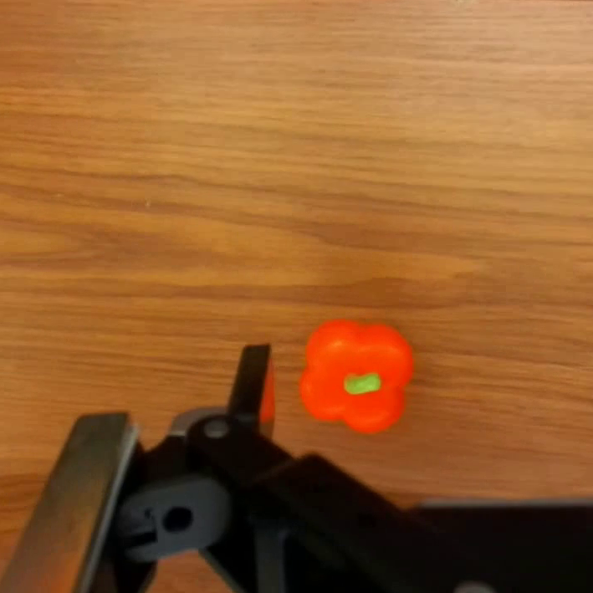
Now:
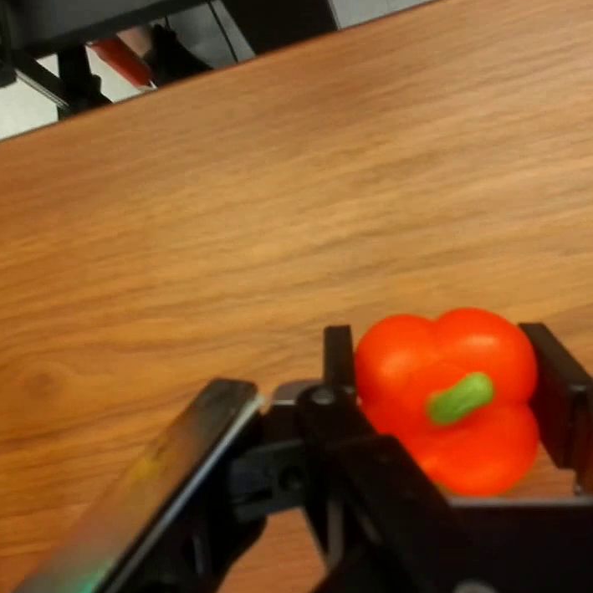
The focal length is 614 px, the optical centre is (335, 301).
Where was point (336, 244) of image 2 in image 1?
[156, 179]
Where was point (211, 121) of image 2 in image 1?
[77, 35]
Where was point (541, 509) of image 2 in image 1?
on the gripper
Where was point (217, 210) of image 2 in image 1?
[66, 117]
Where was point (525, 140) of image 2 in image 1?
[323, 145]
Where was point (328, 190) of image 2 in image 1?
[160, 132]
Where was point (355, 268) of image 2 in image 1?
[166, 203]
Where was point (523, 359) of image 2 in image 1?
moved
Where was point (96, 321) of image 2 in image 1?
out of view
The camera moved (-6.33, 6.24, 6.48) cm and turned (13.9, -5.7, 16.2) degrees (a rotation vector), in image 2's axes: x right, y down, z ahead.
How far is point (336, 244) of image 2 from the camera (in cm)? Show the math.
Match in image 1: (156, 179)
Lens distortion: small
Corrected for the turn = (156, 179) rotated by (-13.9, 5.7, -16.2) degrees = (216, 373)
Parallax in y = 373 - 244 = 129 px
Pixels from centre = 373 - 301 = 72 px
Depth = (focal length · move down - pixels from centre · move ahead) / parallax = (614 · 6.24 - 72 · 6.48) / 129 = (3831.36 - 466.56) / 129 = 3364.8 / 129 = 26.1 cm
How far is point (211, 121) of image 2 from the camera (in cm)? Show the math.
Match in image 1: (77, 35)
Lens distortion: small
Corrected for the turn = (77, 35) rotated by (-13.9, 5.7, -16.2) degrees = (120, 268)
Parallax in y = 268 - 121 = 147 px
Pixels from centre = 268 - 301 = -33 px
Depth = (focal length · move down - pixels from centre · move ahead) / parallax = (614 · 6.24 - (-33) · 6.48) / 147 = (3831.36 - (-213.84)) / 147 = 4045.2 / 147 = 27.5 cm
